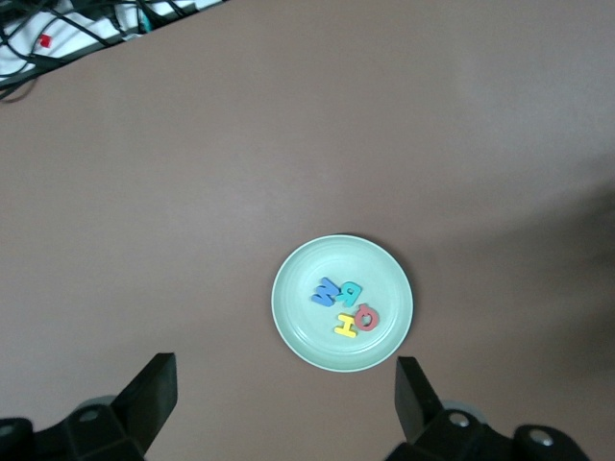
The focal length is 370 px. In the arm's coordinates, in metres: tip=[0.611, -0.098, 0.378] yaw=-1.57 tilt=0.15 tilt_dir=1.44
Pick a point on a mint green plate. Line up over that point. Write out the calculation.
Mint green plate: at (340, 258)
Spot straight below the gripper: (344, 259)
Error right in the picture: about -0.006 m
Error up in the picture: about 0.001 m
Picture right, in the arm's axes = (cos(yaw), sin(yaw)) = (cos(-1.57), sin(-1.57)) = (0.001, -1.000)
Picture up, in the arm's axes = (-sin(yaw), cos(yaw)) = (1.000, 0.001)
Move = error right * picture right + error up * picture up = -0.006 * (0.001, -1.000) + 0.001 * (1.000, 0.001) = (0.001, 0.006) m
New position = tip + move = (0.611, -0.098) + (0.001, 0.006) = (0.612, -0.092) m
Length of the move = sqrt(0.001^2 + 0.006^2) = 0.006 m
Lined up to begin with (within 0.02 m)? 0.006 < 0.02, so yes
